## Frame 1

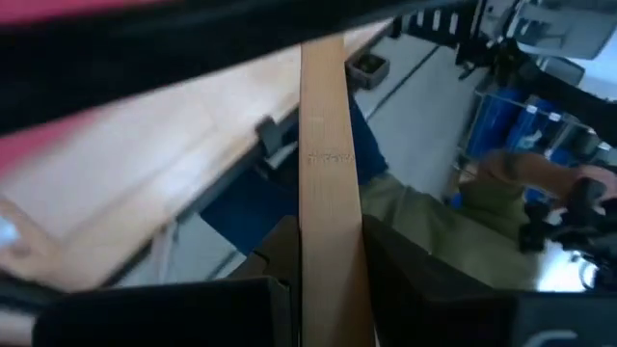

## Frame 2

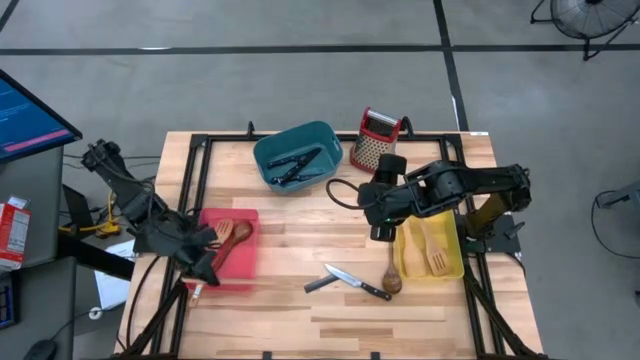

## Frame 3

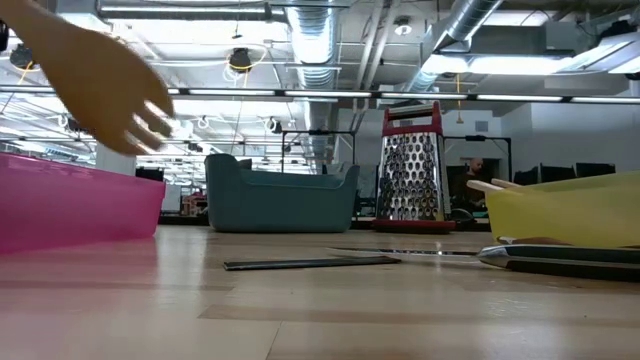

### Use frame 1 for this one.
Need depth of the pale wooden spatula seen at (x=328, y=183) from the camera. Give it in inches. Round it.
4

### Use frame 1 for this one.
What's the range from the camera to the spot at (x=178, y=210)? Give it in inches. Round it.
14

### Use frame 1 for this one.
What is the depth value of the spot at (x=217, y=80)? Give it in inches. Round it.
12

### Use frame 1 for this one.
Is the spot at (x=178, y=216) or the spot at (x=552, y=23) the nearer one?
spot at (x=178, y=216)

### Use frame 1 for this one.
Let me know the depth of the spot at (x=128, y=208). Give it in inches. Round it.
12

